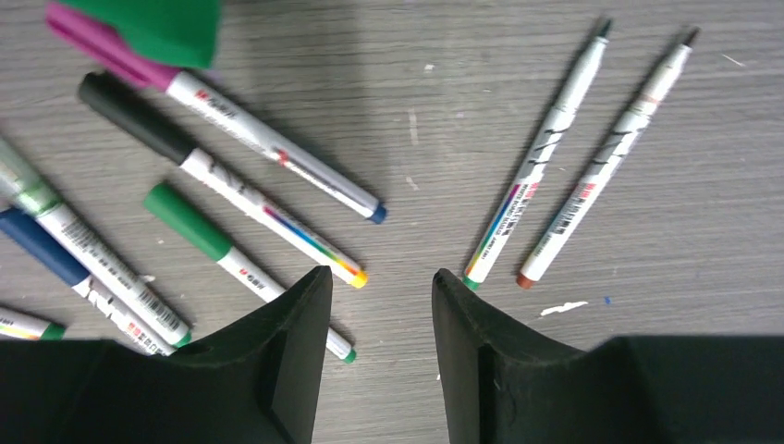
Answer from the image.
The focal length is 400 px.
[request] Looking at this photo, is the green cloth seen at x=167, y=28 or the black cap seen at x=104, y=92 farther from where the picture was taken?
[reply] the black cap
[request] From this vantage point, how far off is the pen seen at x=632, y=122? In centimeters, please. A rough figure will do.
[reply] 17cm
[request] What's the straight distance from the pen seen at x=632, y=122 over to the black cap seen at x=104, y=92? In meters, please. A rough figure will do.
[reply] 0.21m
